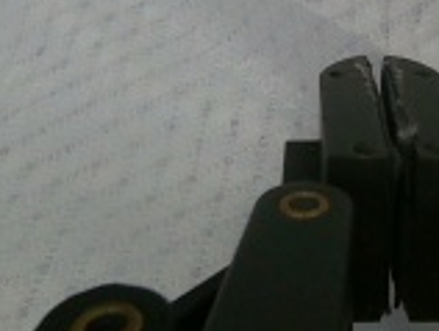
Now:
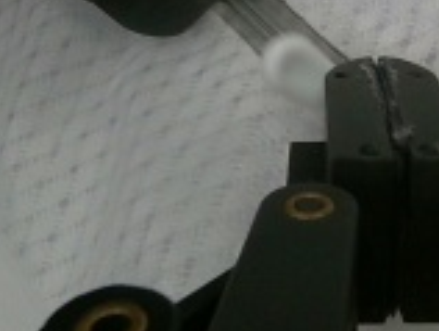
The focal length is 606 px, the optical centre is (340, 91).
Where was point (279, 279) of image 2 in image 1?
on the gripper
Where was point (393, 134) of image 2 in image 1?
on the gripper
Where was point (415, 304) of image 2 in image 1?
on the gripper
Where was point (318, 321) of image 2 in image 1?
on the gripper
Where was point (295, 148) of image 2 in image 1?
on the gripper
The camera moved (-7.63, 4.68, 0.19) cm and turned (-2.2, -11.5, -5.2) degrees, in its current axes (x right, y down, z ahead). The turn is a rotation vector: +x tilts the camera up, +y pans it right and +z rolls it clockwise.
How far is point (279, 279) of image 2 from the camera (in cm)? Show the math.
Match in image 1: it moves with the camera, so can't triangulate
Depth by eye: about 5.7 cm
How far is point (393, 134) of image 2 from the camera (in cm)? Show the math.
Match in image 1: it moves with the camera, so can't triangulate
Depth by eye: about 7.9 cm
